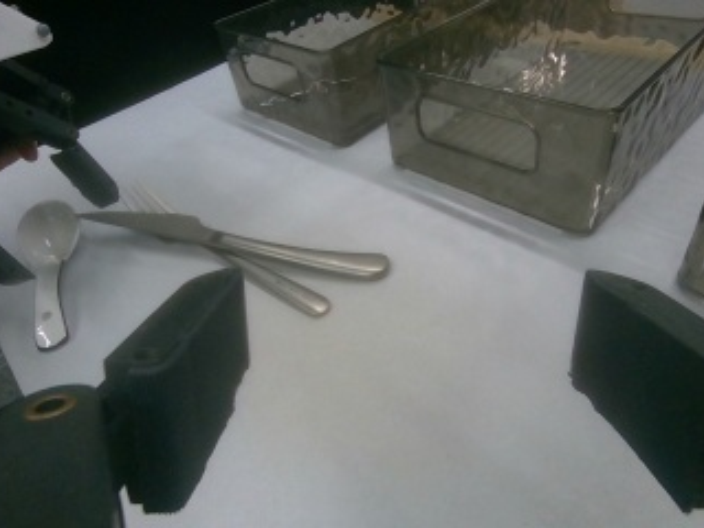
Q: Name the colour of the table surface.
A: White
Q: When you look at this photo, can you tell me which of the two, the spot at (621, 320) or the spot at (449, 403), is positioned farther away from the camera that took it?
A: the spot at (449, 403)
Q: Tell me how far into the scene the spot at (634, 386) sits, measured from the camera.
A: 3.2 inches
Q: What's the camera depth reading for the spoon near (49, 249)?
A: 13.3 inches
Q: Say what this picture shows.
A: It shows a gripper's view of a white table with some cutlery and translucent bins on it.
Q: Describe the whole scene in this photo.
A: A white tabletop holds a knife lying across a fork, with a spoon to their left. Translucent grey-brown bins with handle cutouts stand towards the back of the table. Dark gripper fingers reach in from the left and right in the foreground, and part of another dark mechanical device is visible at the upper left.
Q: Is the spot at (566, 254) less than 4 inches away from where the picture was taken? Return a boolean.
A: false
